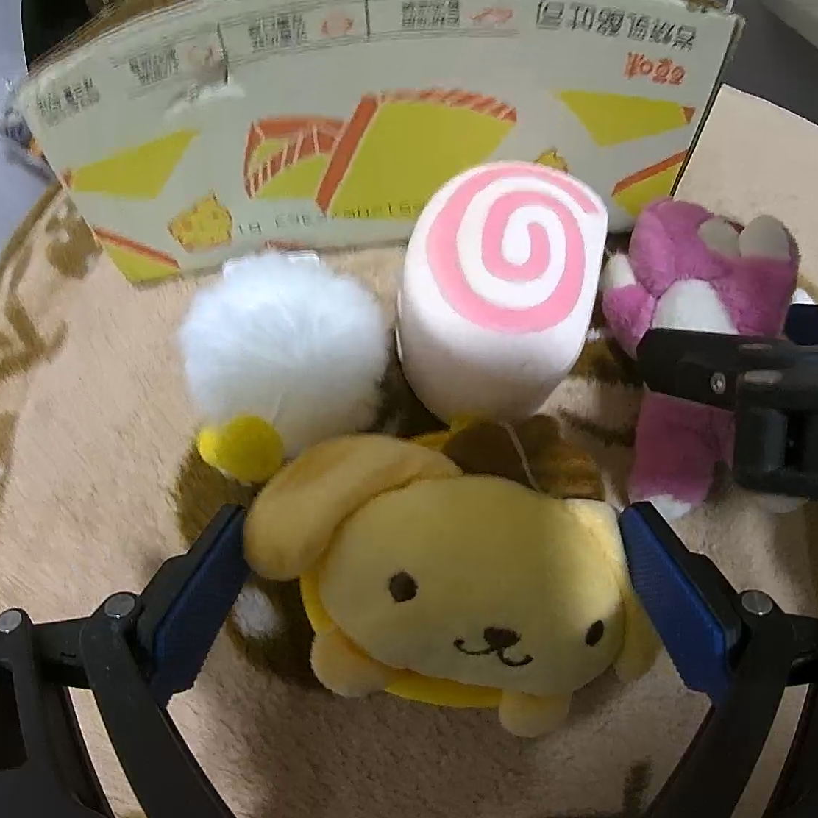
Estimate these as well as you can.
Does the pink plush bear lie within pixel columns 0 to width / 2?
no
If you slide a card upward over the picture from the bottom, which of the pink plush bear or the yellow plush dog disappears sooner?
the yellow plush dog
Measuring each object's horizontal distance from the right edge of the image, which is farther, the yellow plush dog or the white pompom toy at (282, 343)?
the white pompom toy
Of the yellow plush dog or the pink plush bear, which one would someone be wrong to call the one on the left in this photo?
the pink plush bear
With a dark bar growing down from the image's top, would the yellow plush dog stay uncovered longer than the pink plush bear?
yes
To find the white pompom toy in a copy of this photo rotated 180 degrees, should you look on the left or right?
right
